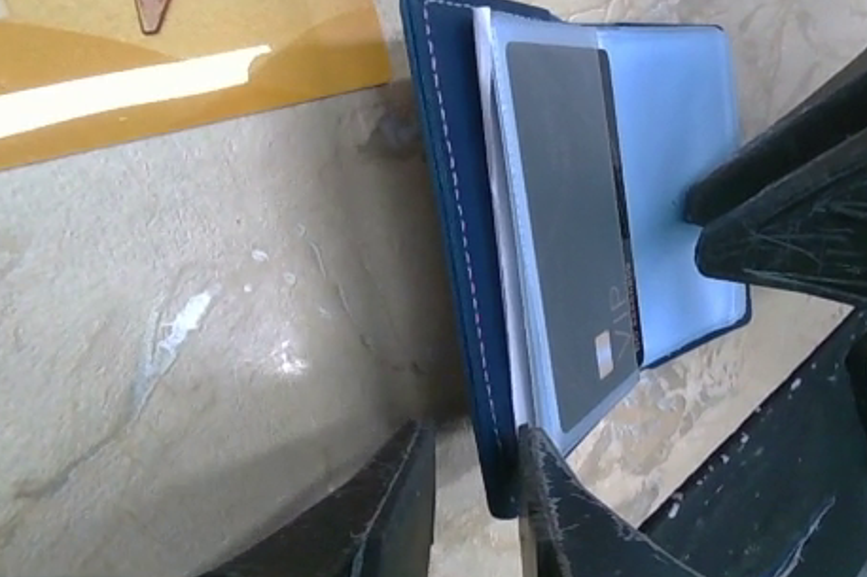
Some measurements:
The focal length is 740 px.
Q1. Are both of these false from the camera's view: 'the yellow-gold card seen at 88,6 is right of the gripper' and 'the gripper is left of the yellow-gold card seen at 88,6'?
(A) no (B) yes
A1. (B)

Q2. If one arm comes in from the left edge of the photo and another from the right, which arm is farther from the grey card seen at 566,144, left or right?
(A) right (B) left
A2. (B)

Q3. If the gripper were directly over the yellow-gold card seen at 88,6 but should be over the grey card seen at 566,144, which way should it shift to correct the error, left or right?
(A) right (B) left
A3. (A)

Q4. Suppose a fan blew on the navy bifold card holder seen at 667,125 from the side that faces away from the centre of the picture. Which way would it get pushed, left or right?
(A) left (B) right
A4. (A)

